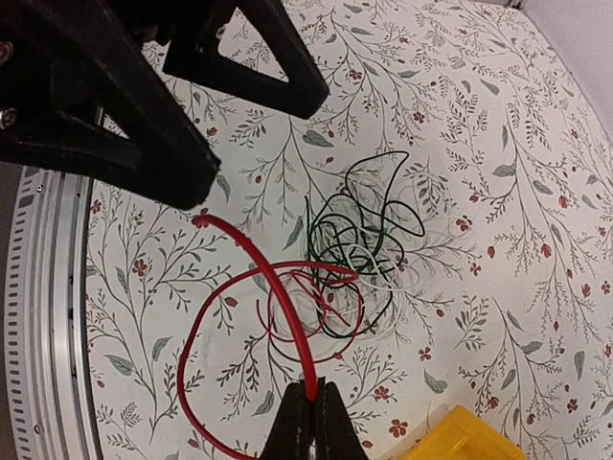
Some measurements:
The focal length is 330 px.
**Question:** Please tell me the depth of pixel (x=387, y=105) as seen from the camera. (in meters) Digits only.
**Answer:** 0.337

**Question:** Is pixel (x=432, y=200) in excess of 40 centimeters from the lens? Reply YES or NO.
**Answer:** NO

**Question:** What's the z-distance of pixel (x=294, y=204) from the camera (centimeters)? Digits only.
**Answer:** 29.8

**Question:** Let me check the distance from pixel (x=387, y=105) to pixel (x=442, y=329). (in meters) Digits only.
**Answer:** 0.238

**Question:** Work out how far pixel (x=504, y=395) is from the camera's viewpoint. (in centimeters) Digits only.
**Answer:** 23.7

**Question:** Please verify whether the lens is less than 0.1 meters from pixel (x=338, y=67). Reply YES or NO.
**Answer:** NO

